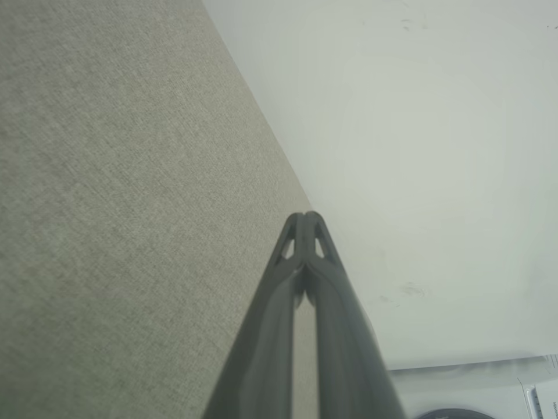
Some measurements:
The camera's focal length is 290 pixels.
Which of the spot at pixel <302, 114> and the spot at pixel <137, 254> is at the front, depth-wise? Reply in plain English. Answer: Pretty sure it's the spot at pixel <137, 254>.
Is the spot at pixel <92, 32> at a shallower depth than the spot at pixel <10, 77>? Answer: nope
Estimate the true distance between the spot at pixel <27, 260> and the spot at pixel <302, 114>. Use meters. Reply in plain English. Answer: I get 0.540 meters.
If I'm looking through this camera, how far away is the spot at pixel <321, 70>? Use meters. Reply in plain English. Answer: Estimated at 0.543 meters.
